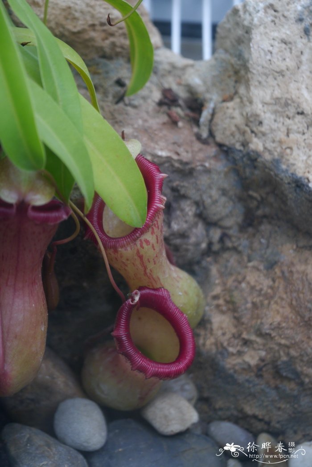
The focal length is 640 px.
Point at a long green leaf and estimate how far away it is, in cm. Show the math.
Pixel: (114, 168)
Edge pixels: (81, 96), (139, 226)
Size in pixels = √((139 − 81)² + (226 − 96)²) = 142 px
Real size ≈ 9.2 cm
Distance = focal length × real size / size in pixels = 640 × 9.2 / 142 = 41.5 cm
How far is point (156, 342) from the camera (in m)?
0.488
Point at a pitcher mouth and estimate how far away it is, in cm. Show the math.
Pixel: (152, 207)
Edge pixels: (101, 241), (162, 174)
Size in pixels = √((162 − 101)² + (241 − 174)²) = 91 px
Real size ≈ 6.4 cm
Distance = focal length × real size / size in pixels = 640 × 6.4 / 91 = 45.0 cm
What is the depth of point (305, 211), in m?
0.517
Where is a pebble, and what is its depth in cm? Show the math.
Pixel: (169, 414)
Edge pixels: (141, 409), (198, 417)
Size in pixels = √((198 − 141)² + (417 − 409)²) = 58 px
Real size ≈ 4.6 cm
Distance = focal length × real size / size in pixels = 640 × 4.6 / 58 = 50.8 cm
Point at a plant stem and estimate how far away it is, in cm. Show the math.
Pixel: (100, 249)
Edge pixels: (71, 201), (124, 301)
Size in pixels = √((124 − 71)² + (301 − 201)²) = 113 px
Real size ≈ 7.8 cm
Distance = focal length × real size / size in pixels = 640 × 7.8 / 113 = 44.2 cm
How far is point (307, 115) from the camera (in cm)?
52.7
